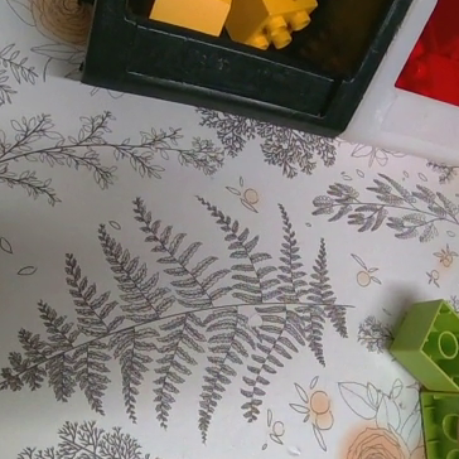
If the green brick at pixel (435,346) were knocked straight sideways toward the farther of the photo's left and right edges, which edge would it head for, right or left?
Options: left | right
left
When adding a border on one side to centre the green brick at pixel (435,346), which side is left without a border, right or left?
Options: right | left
left
